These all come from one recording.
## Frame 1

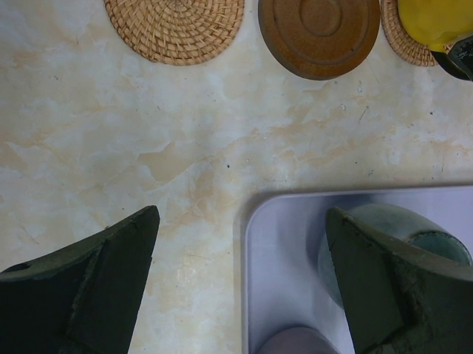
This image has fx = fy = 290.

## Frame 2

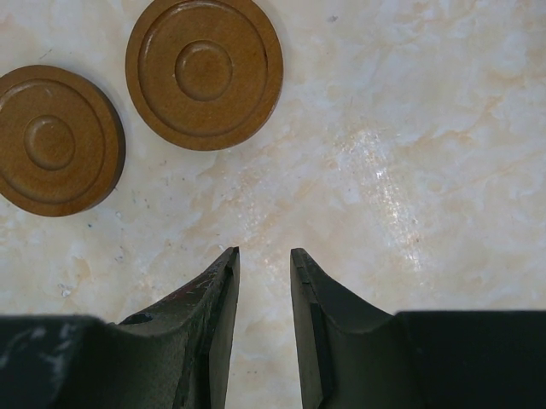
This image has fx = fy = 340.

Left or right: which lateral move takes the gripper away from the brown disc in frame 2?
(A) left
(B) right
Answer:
(B)
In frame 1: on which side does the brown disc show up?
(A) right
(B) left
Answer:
(A)
